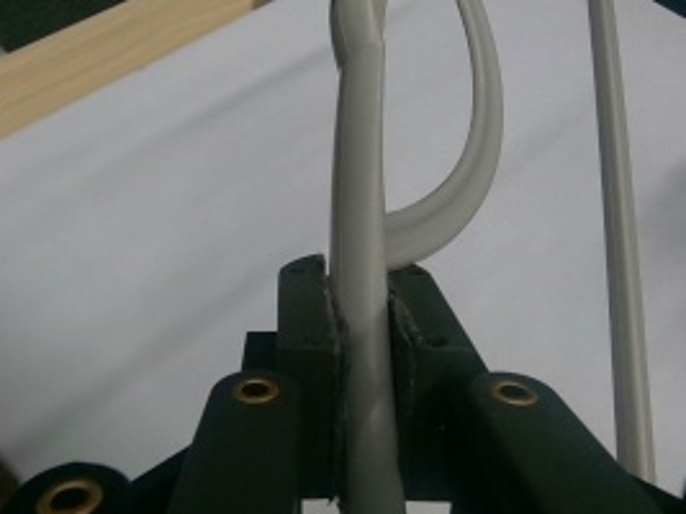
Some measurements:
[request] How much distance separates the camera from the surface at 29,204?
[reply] The surface at 29,204 lies at roughly 32.6 cm from the camera.
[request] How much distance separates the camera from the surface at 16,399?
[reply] The surface at 16,399 lies at roughly 26.6 cm from the camera.
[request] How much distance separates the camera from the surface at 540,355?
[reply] The surface at 540,355 lies at roughly 32.0 cm from the camera.
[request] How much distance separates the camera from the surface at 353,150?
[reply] The surface at 353,150 lies at roughly 10.5 cm from the camera.
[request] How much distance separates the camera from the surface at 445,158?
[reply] The surface at 445,158 lies at roughly 39.1 cm from the camera.
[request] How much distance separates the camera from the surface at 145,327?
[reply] The surface at 145,327 lies at roughly 29.6 cm from the camera.
